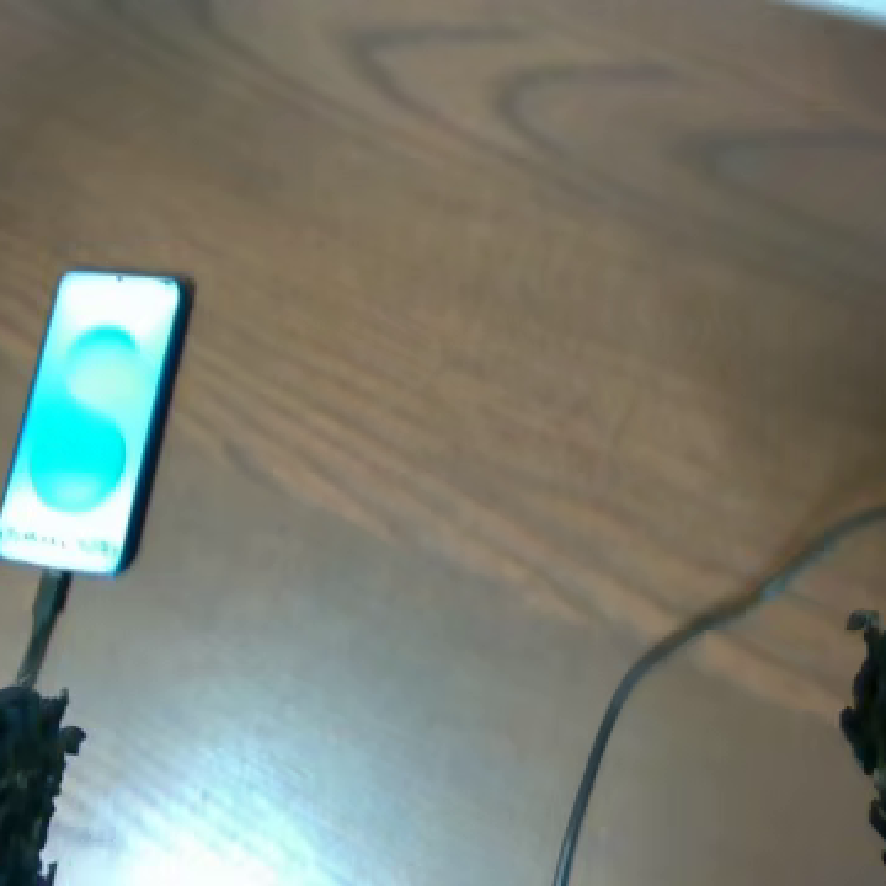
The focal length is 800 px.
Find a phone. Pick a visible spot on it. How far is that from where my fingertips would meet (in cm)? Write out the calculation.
Where the fingertips would meet: pixel (421, 732), depth ≈ 9.5 cm
Phone: pixel (82, 466), depth ≈ 40.6 cm
Forward = object depth − fingertip depth = 40.6 − 9.5 = 31.1 cm
Right of the fingertips ≈ -17.3 cm
Down from the fingertips ≈ -2.1 cm
Distance = √(forward² + right² + down²) = √(31.1² + (-17.3)² + (-2.1)²) = 35.6 cm
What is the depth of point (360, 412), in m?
0.402
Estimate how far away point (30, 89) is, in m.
0.474
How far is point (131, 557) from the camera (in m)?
0.400
